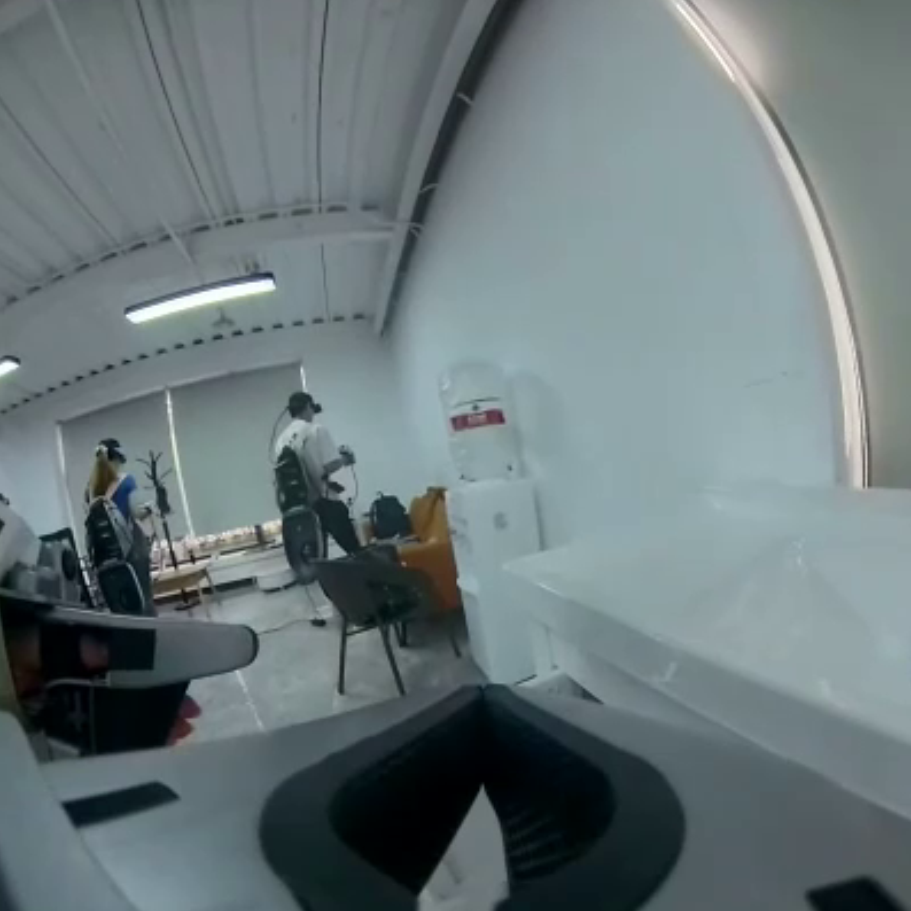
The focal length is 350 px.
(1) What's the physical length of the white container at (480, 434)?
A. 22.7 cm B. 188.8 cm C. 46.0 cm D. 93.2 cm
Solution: C
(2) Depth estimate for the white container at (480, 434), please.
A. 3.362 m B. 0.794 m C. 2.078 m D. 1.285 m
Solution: D
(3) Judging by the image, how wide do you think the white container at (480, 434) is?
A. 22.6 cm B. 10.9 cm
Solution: A
